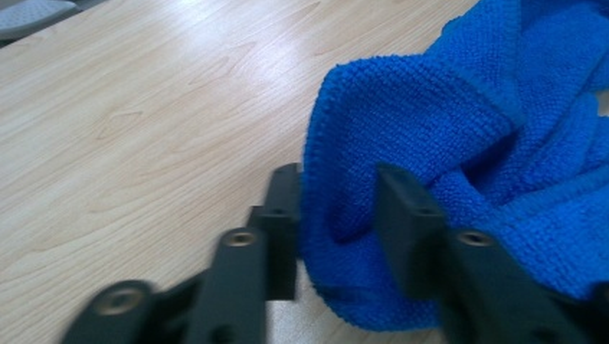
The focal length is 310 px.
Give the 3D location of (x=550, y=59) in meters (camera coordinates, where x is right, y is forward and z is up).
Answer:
(0.104, 0.130, 0.047)

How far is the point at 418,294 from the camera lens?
7.5 cm

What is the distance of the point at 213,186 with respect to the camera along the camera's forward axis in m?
0.17

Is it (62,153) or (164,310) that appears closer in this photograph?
(164,310)

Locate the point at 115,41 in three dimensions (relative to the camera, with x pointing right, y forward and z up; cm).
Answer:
(-16.3, 26.8, 11.3)

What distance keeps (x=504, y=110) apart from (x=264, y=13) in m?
0.23

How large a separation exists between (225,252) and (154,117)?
0.17 m

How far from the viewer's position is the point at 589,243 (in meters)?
0.08

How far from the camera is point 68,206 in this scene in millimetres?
171

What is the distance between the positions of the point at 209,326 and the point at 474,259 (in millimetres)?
51

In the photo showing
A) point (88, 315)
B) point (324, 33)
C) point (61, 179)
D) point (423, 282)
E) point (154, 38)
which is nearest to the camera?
point (88, 315)

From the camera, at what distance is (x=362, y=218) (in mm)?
103

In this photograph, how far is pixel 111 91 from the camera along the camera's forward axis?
0.745 feet

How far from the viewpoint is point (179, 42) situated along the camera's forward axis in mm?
255

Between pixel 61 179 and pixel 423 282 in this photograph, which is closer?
pixel 423 282

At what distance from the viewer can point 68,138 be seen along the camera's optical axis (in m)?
0.20

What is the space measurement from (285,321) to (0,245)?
0.15 meters

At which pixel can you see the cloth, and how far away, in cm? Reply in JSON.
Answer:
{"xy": [447, 107], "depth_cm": 9.5}
